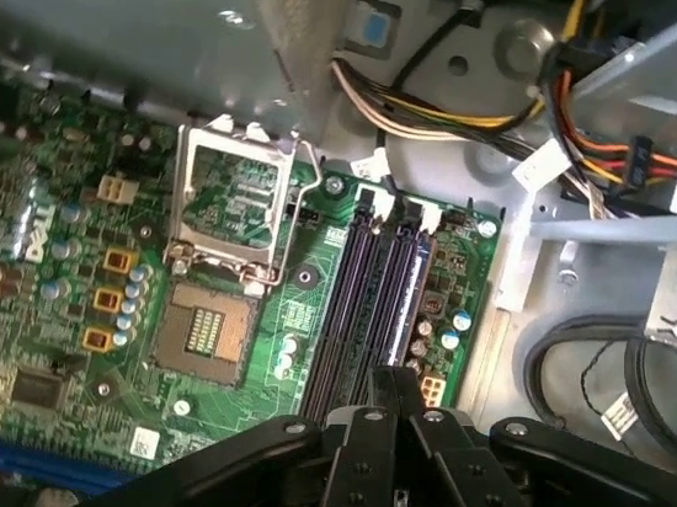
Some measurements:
| pixel of the white latches | (x=421, y=211) |
| the surface at (x=118, y=228) camera depth | 223 millimetres |
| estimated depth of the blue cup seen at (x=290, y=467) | blue cup not found |
| pixel of the ram | (x=411, y=299) |
| camera depth of the CPU socket seen at (x=212, y=332) | 225 millimetres |
